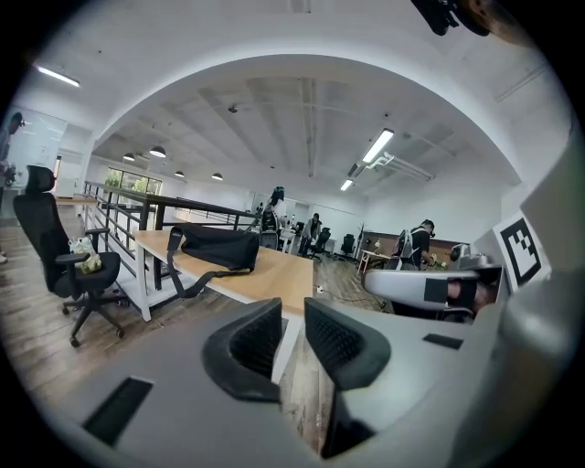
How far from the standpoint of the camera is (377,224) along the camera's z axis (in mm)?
4400

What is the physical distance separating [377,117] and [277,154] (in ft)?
12.999

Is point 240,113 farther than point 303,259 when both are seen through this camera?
Yes

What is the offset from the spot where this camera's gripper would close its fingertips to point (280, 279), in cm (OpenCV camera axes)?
(-7.2, 18.3, 55.8)

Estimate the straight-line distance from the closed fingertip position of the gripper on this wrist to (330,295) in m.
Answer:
2.456

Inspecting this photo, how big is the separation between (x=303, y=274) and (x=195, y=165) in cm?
776.5

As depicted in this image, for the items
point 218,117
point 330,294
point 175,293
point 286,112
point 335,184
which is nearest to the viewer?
point 175,293

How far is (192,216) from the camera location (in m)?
5.797

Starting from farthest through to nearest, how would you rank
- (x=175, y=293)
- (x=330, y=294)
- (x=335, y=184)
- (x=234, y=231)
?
(x=335, y=184) > (x=330, y=294) > (x=175, y=293) > (x=234, y=231)

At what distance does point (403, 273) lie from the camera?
0.092 metres

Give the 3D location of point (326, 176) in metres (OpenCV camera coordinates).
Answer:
(1.495, -2.465, 5.776)

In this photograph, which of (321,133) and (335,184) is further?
(335,184)

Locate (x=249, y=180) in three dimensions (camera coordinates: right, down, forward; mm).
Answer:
(-2042, -2414, 6026)

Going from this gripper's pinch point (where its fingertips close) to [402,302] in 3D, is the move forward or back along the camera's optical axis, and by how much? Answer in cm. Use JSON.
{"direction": "back", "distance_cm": 2.1}

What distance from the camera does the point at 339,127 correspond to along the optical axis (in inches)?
104.94

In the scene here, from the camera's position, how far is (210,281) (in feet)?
1.620

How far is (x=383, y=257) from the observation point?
316.6cm

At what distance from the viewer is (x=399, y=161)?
7.084 feet

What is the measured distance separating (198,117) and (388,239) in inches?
266.28

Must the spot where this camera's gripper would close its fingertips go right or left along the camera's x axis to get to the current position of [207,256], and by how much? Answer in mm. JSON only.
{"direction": "left", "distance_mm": 433}

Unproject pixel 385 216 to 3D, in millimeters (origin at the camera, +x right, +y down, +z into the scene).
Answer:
(3007, -528, 3994)

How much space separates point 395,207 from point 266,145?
4.791 metres

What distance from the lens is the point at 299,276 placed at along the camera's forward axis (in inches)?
30.27

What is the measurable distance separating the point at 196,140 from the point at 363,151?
243.61 inches

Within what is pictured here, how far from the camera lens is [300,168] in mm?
5820

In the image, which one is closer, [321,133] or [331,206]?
[321,133]

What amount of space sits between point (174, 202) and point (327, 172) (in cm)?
548.8
